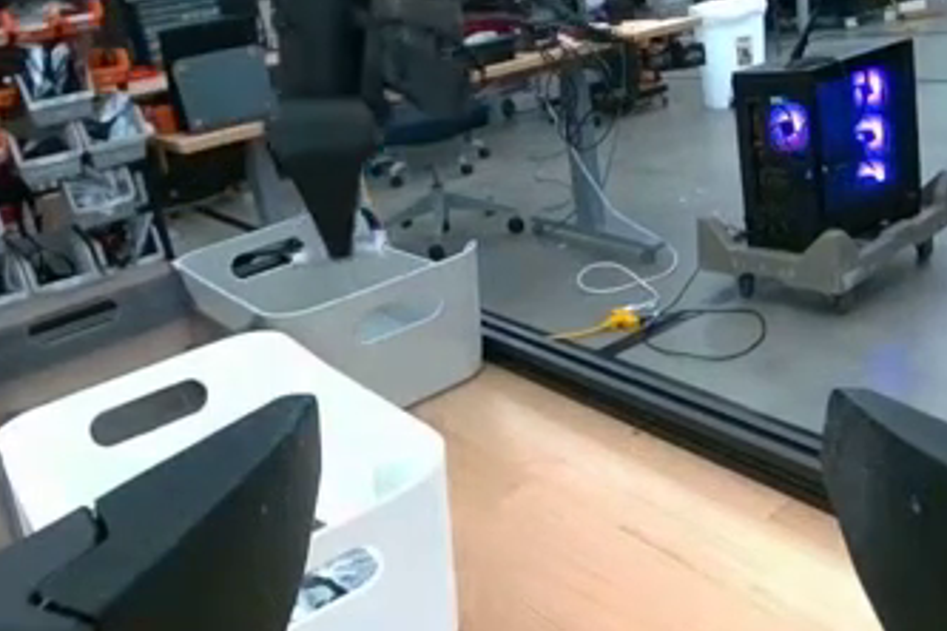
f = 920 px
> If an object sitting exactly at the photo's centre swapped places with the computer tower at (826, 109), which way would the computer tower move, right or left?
left
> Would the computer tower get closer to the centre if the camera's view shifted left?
no
